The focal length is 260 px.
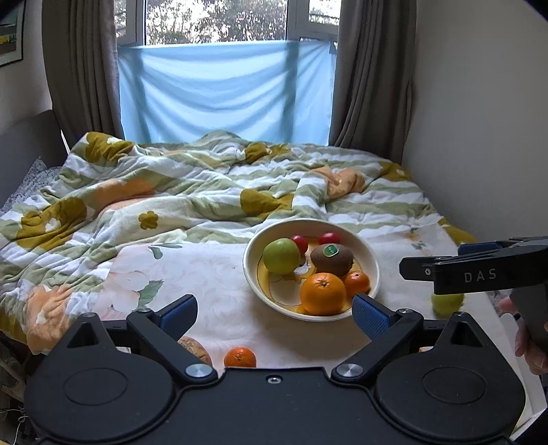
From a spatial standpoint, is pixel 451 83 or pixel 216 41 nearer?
pixel 451 83

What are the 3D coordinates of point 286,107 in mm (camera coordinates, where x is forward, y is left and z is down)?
(1385, -74, -785)

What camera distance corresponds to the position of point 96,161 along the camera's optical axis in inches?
33.40

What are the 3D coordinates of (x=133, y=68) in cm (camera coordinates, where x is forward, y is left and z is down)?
(108.9, 83.5, -100.8)

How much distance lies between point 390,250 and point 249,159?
2.774 feet

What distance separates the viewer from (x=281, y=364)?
0.886 ft

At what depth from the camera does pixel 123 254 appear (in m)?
0.39

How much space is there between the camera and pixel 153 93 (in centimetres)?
122.2

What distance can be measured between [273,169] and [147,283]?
0.80 m

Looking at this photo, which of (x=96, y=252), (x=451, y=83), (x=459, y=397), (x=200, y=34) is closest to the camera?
(x=459, y=397)

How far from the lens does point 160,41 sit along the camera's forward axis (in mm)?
1034

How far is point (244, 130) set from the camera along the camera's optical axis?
4.729 feet

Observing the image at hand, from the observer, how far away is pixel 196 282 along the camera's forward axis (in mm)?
357

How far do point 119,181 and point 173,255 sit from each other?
0.60m

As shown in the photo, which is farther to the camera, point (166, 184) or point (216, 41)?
point (216, 41)

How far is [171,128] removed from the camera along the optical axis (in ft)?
4.51

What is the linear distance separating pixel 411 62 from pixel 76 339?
1.59 metres

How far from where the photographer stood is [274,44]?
1126mm

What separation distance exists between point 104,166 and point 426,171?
4.911 ft

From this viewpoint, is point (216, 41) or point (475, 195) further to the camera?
point (216, 41)

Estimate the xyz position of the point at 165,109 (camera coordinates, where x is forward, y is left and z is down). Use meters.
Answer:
(1.299, 0.657, -0.780)

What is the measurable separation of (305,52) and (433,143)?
86.2cm

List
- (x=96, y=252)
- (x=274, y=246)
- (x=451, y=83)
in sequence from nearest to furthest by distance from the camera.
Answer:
(x=274, y=246) → (x=96, y=252) → (x=451, y=83)
